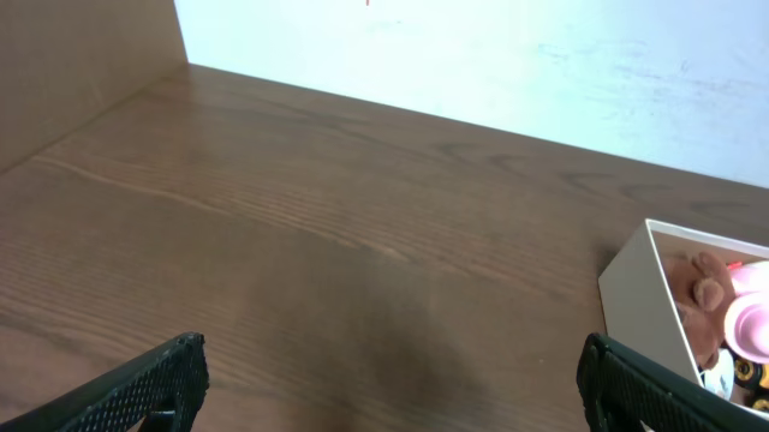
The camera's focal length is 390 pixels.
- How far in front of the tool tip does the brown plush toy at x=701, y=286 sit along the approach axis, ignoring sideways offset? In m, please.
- about 0.208 m
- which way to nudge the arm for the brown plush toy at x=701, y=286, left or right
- right
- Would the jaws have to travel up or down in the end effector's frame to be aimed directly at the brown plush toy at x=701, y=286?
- down
